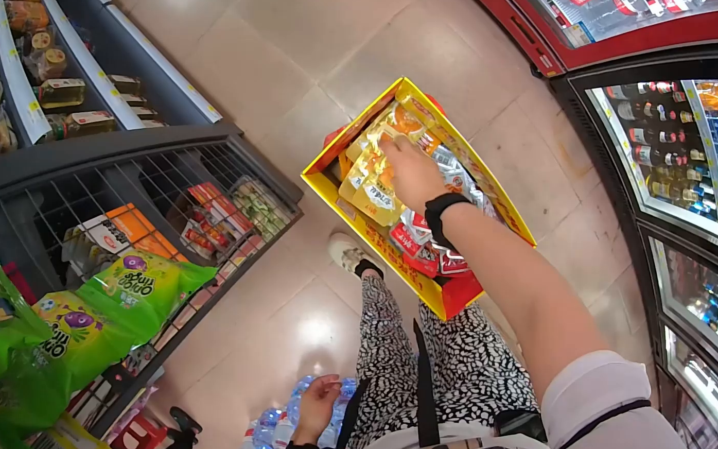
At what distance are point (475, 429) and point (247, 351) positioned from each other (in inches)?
49.52

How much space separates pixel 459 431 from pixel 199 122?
3.350 feet

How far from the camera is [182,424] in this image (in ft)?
4.844

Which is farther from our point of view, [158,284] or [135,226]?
[135,226]

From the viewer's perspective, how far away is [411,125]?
54.2cm

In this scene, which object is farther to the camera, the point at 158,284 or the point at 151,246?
the point at 151,246

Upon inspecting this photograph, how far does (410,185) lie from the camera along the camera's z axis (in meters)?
0.434

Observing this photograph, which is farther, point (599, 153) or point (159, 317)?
point (599, 153)

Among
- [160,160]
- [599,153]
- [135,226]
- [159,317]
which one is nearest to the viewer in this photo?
[159,317]

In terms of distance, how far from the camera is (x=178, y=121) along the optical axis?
872 mm

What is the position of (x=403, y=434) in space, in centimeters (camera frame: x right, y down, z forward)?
(5.7, 25.7, 32.4)

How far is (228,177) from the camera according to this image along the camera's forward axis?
786 mm

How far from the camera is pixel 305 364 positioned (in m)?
1.331

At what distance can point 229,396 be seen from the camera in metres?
1.426

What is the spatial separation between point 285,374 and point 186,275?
1258 millimetres

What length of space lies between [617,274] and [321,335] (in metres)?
1.390

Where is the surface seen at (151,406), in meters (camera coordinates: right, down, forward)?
(-1.353, 1.164, 1.467)

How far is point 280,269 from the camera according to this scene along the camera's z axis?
118.4cm

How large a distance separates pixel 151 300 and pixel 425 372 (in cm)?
35.4

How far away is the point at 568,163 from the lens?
3.275ft

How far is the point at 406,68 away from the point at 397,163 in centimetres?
68.1

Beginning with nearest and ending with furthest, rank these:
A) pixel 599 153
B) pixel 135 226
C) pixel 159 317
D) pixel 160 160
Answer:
pixel 159 317 < pixel 135 226 < pixel 160 160 < pixel 599 153

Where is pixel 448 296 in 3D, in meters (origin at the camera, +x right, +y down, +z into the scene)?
(0.163, 0.128, 0.545)
